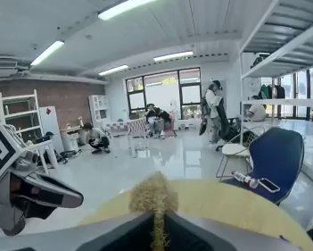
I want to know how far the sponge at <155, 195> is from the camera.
0.108 m
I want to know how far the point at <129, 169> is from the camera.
2.413 m
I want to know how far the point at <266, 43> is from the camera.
1.478 m
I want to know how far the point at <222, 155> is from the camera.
2.544 m
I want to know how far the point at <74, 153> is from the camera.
3.601 m
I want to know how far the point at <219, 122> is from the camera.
2.852 m
